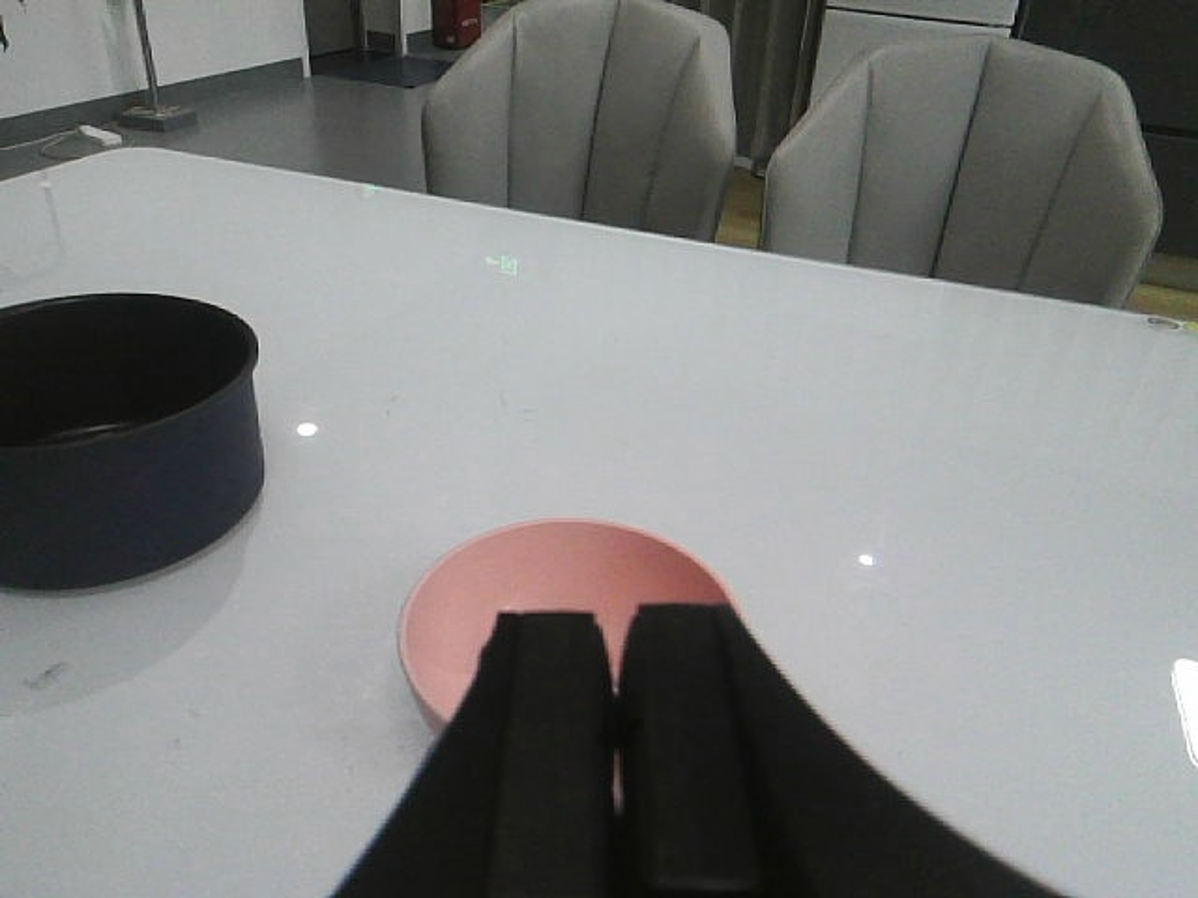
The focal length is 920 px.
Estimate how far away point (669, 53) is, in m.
1.305
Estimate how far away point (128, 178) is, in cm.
99.9
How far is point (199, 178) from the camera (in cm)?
101.6
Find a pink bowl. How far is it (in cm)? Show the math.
Pixel: (601, 569)
Edges: (400, 651), (692, 556)
Size in the image = √((692 - 400)² + (651 - 556)²) = 307 px
Actual size ≈ 13.6 cm
Distance = focal length · actual size / size in the image = 920 · 13.6 / 307 = 40.8 cm
